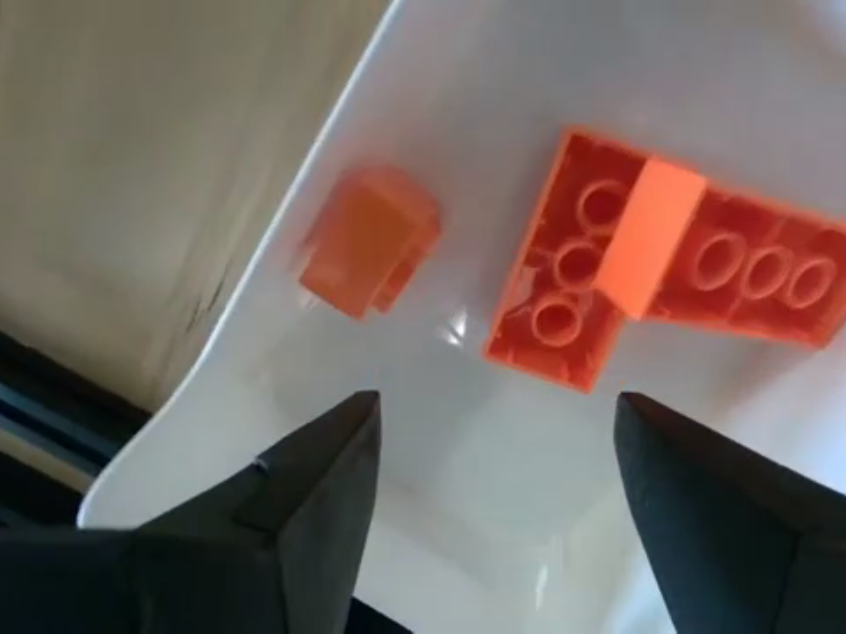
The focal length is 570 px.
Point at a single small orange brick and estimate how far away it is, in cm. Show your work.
Pixel: (367, 238)
Edge pixels: (322, 208), (415, 269)
Span in pixels = sqrt((415 - 322)**2 + (269 - 208)**2) = 111 px
Real span ~ 2.9 cm
Depth = focal length * real span / span in pixels = 570 * 2.9 / 111 = 14.9 cm
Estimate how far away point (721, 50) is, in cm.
14.8
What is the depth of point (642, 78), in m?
0.153
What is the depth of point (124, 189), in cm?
18.8
